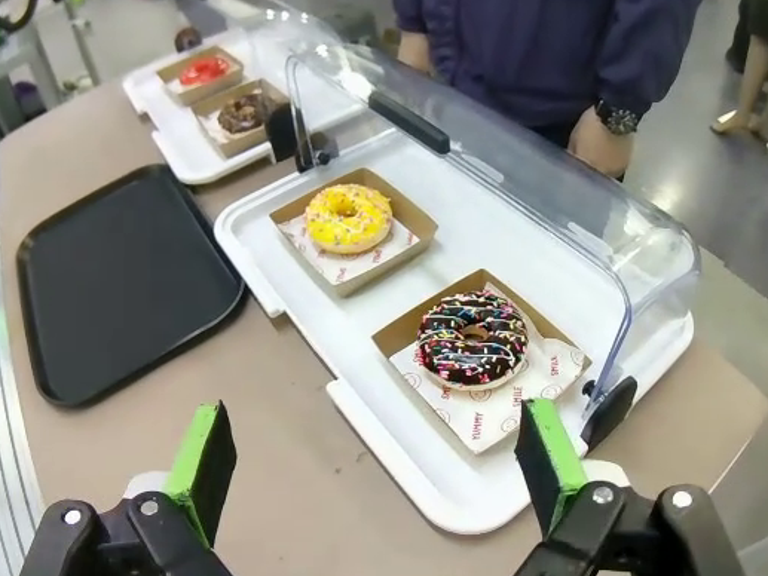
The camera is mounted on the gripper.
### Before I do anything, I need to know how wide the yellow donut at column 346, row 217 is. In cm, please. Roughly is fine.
9 cm or so.

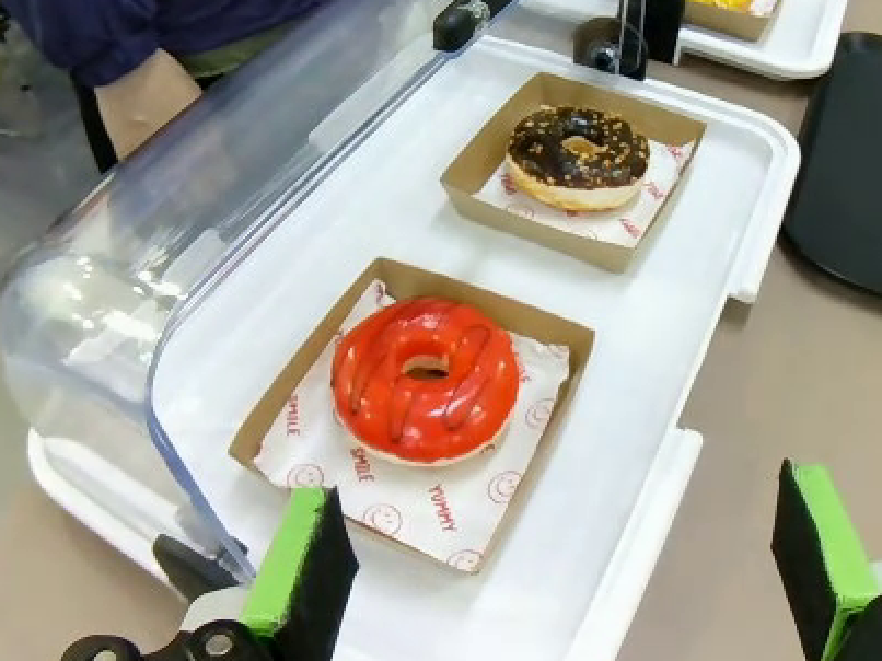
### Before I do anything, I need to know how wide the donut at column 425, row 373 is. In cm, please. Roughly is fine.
9 cm or so.

